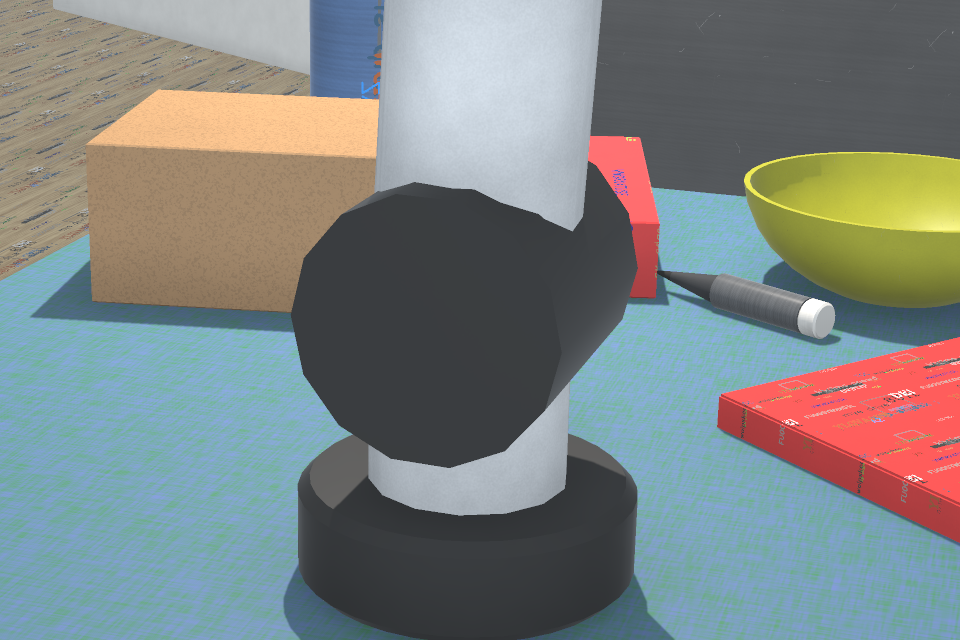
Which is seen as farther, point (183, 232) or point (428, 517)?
point (183, 232)

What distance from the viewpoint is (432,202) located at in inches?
22.45

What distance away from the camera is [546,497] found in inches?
24.67

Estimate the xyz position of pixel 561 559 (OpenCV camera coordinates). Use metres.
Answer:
(0.026, 0.075, 0.603)

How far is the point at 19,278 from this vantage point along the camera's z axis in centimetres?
96.1

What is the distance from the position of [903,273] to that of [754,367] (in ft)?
0.33

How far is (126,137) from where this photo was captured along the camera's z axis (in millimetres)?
915

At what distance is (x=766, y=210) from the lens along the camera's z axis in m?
0.94

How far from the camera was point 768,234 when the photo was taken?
951 mm

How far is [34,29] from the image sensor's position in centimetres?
543.5

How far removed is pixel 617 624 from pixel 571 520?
0.127ft

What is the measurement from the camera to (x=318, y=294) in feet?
1.94

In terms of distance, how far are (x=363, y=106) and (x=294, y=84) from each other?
12.612 ft

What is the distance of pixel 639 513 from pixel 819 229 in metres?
0.26

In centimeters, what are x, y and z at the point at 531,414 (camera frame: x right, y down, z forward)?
(1.6, 2.9, 58.0)

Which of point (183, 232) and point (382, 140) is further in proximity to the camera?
point (183, 232)

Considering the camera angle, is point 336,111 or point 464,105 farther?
point 336,111
